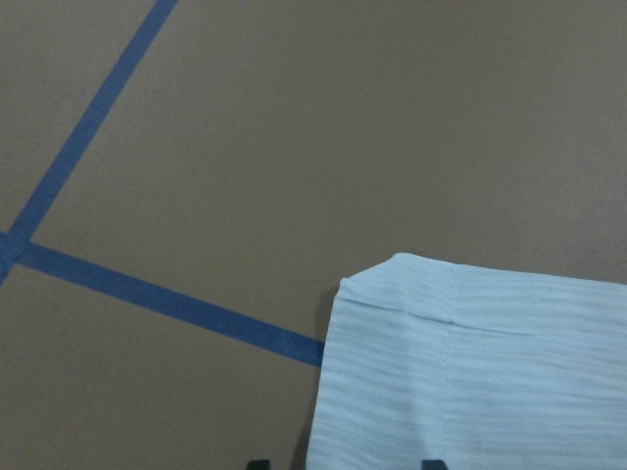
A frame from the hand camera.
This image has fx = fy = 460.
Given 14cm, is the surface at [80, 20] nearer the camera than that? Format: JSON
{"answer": false}
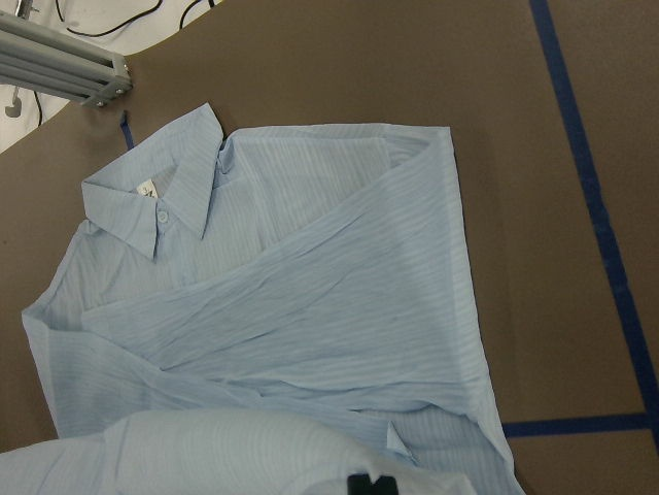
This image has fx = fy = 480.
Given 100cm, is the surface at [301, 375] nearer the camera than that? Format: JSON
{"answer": true}
